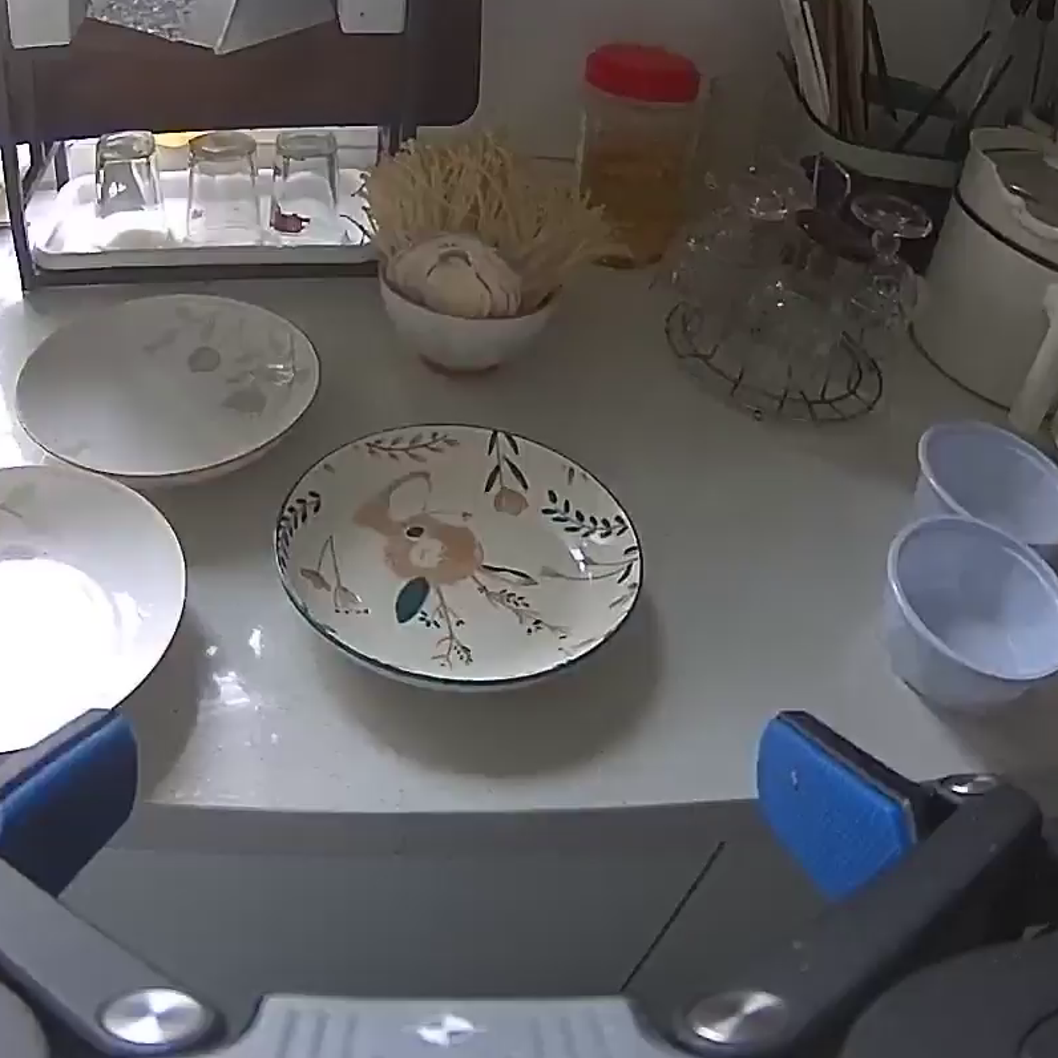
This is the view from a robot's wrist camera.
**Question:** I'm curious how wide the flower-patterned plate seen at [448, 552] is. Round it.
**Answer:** 0.18m

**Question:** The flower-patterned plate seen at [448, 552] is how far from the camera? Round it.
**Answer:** 0.52m

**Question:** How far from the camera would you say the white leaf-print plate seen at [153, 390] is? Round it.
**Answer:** 0.61m

